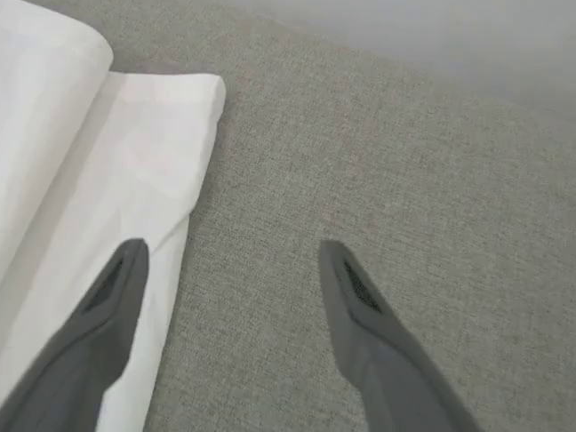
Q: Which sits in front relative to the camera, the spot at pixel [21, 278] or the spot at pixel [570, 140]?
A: the spot at pixel [21, 278]
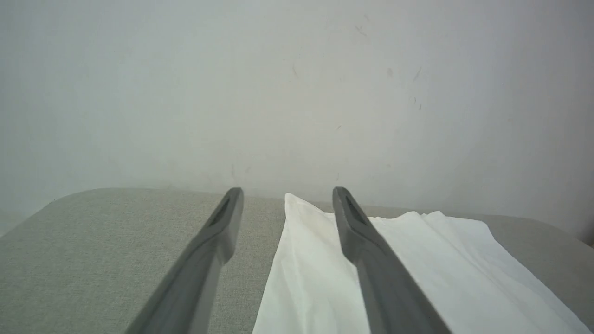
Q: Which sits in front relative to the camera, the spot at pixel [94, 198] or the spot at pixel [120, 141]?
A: the spot at pixel [94, 198]
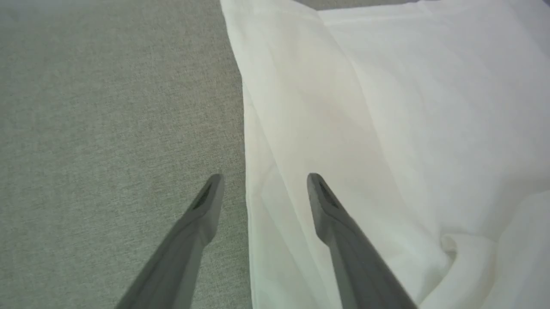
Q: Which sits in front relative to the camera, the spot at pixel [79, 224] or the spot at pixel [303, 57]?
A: the spot at pixel [79, 224]
